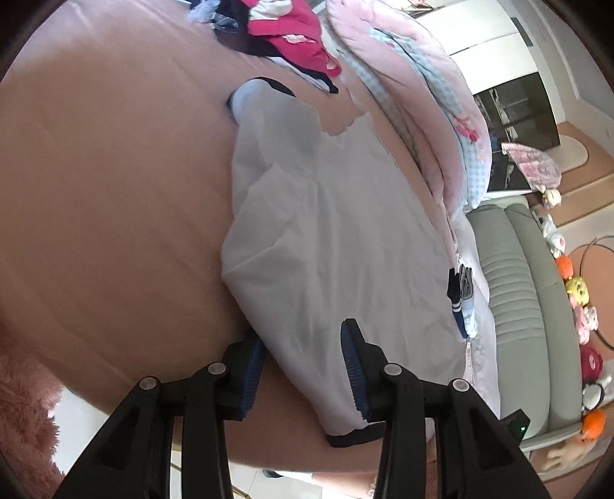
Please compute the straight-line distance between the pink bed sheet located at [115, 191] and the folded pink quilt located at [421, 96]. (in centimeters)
81.6
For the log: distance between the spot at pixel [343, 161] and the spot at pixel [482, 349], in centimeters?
77.3
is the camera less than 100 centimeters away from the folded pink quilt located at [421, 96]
Yes
